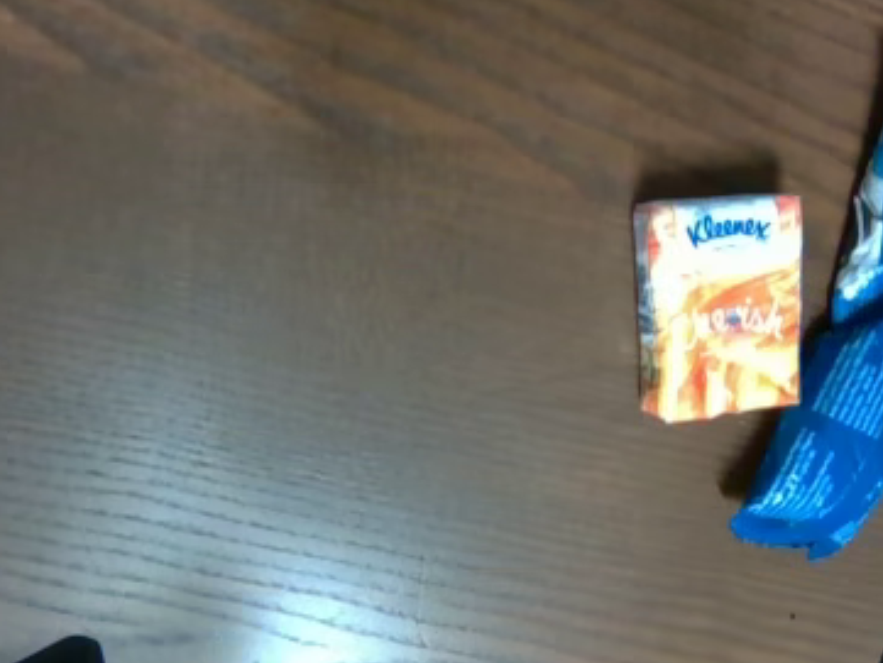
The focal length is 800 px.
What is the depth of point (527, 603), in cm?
30.9
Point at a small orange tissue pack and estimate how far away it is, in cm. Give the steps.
Position in the image: (717, 245)
Edge pixels: (716, 199), (725, 412)
Size in pixels = √((725 − 716)² + (412 − 199)²) = 213 px
Actual size ≈ 7.2 cm
Distance from the camera = focal length × actual size ÷ size in pixels = 800 × 7.2 ÷ 213 = 27.0 cm
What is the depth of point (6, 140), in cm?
23.9
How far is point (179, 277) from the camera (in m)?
0.257
